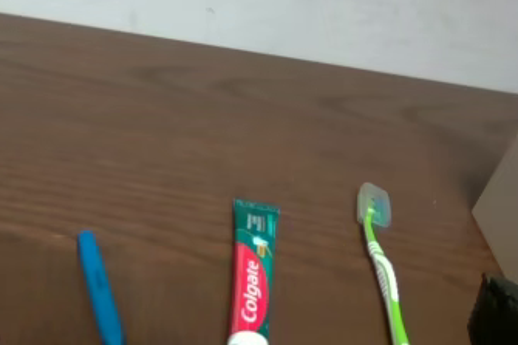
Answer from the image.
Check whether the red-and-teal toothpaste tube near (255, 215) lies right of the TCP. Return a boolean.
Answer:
True
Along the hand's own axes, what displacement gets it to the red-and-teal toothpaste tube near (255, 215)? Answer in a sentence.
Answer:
Go 2.3 centimetres right, 13.7 centimetres down and 21.9 centimetres forward.
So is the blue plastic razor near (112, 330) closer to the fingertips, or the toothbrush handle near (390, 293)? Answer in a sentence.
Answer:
The blue plastic razor is nearest.
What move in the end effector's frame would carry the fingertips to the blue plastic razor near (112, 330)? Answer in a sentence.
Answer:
In the end effector's own frame, reaching the blue plastic razor near (112, 330) takes a move of 5.7 centimetres left, 13.4 centimetres down and 11.6 centimetres forward.
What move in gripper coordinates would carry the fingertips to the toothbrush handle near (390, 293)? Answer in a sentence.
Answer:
The fingertips will meet the toothbrush handle near (390, 293) after a gripper-frame move of 10.6 centimetres right, 15.9 centimetres down and 16.8 centimetres forward.
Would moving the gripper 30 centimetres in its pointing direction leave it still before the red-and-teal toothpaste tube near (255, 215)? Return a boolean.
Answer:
False
